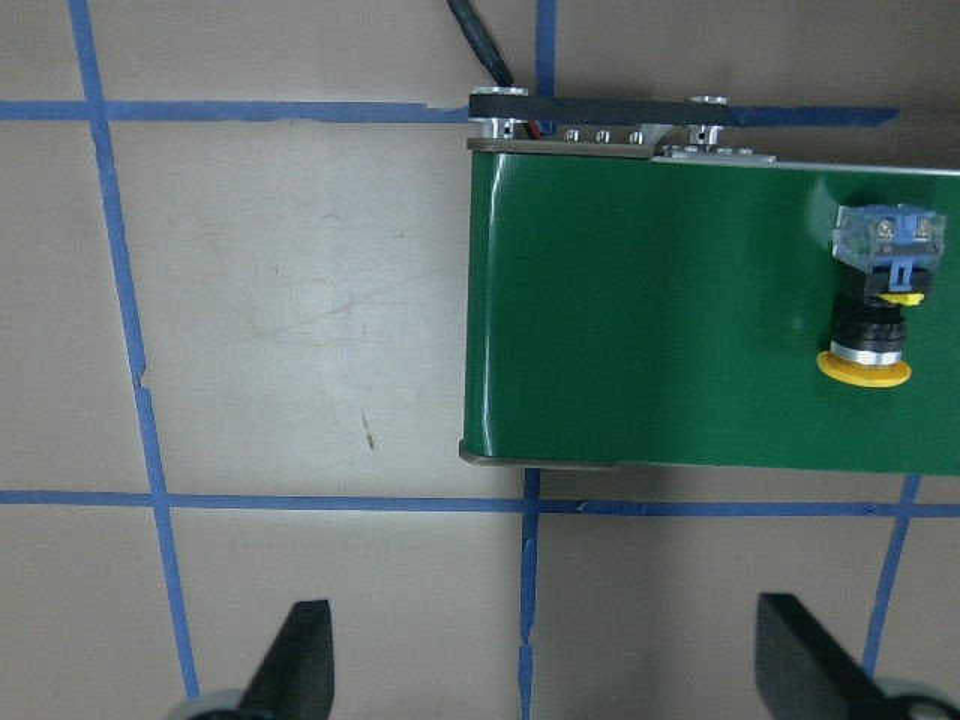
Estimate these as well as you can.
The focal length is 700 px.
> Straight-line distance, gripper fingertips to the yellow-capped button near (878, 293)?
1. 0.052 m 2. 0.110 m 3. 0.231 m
3. 0.231 m
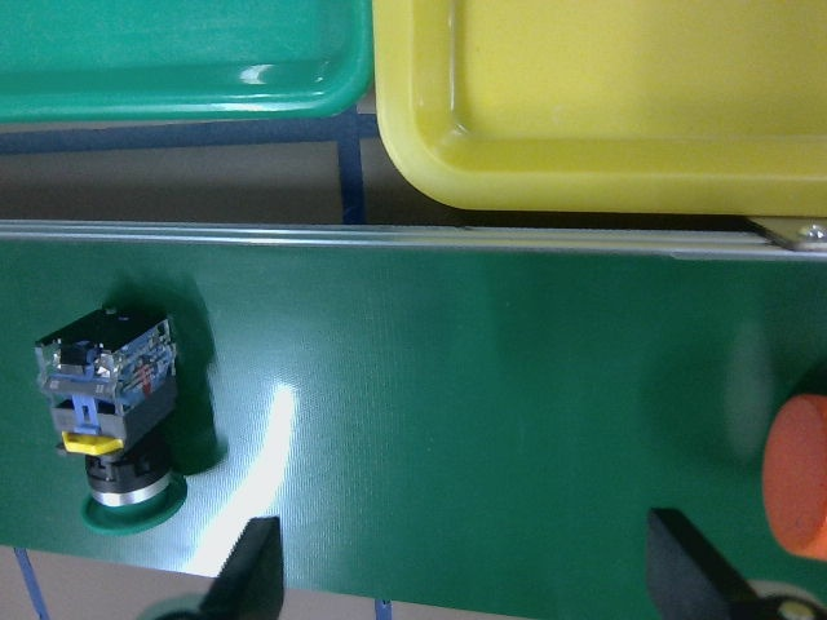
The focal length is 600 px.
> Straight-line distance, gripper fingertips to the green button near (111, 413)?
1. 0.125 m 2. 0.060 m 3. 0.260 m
1. 0.125 m
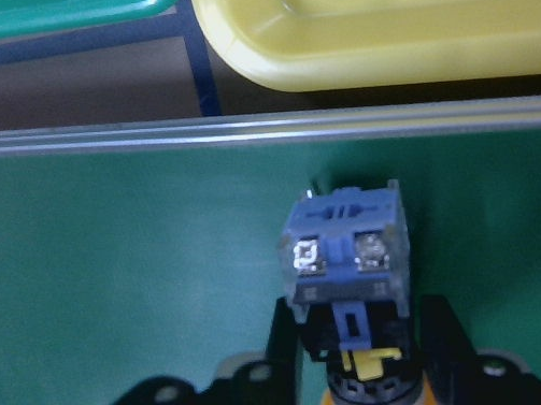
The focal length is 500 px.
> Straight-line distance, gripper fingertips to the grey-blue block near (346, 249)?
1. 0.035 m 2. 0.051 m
2. 0.051 m
